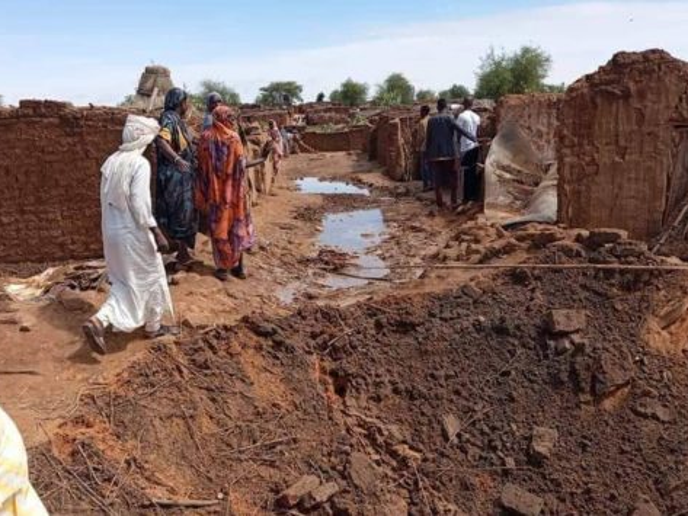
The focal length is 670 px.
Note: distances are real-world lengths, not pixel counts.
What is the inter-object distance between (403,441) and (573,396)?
1.28 m

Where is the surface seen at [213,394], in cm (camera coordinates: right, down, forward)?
(-92, 96, 474)

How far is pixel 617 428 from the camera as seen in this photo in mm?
4640

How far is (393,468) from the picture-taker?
4507 millimetres

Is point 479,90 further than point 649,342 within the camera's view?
Yes

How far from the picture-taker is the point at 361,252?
9.28 meters

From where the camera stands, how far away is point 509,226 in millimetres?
8834

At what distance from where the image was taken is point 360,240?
10073 mm

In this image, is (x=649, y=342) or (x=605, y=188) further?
(x=605, y=188)

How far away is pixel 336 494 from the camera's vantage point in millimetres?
4043

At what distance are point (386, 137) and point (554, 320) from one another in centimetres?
1346

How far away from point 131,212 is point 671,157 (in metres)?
5.92

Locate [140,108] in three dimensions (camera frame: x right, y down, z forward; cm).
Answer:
(-291, -214, 961)

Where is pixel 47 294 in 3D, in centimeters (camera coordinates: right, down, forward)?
(-273, 33, 618)

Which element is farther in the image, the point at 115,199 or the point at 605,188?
the point at 605,188

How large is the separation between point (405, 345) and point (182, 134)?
119 inches

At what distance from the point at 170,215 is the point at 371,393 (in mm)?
2880

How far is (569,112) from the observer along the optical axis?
26.3 feet

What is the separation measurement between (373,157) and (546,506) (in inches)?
696

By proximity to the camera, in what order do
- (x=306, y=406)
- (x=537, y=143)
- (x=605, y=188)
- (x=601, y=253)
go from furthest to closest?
(x=537, y=143), (x=605, y=188), (x=601, y=253), (x=306, y=406)

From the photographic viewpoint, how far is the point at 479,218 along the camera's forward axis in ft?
31.3

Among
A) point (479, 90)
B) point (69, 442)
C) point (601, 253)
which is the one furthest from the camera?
point (479, 90)

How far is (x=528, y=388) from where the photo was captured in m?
4.97
